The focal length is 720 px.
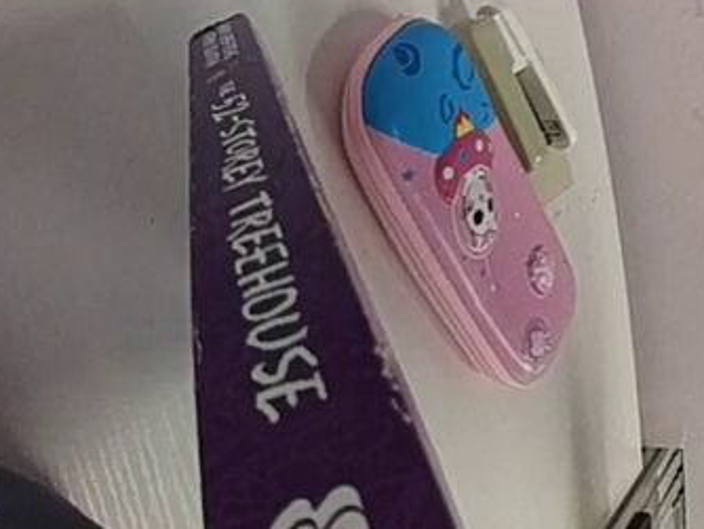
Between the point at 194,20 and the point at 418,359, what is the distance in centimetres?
20.7

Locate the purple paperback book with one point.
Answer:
[281,338]

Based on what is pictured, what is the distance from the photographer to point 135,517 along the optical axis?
24.3cm

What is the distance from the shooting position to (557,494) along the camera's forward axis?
1.667ft

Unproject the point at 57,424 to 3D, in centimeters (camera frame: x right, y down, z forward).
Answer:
(-9.8, 5.5, 22.3)

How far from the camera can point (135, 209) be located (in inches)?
9.90

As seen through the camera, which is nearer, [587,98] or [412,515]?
[412,515]

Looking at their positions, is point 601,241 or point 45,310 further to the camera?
point 601,241

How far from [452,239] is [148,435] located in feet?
0.555

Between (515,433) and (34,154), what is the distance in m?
0.352

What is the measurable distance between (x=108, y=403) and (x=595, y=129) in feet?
1.651

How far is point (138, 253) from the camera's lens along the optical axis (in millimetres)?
251

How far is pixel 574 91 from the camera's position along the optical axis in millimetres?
570

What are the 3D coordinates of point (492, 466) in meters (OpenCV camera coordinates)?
(0.087, 0.128, 0.433)

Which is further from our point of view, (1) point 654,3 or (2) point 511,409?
(1) point 654,3

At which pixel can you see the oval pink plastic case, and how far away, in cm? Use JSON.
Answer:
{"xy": [460, 203], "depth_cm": 34.1}

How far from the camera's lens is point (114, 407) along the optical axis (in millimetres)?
241

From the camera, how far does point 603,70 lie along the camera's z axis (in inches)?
24.92

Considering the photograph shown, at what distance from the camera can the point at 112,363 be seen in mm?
241
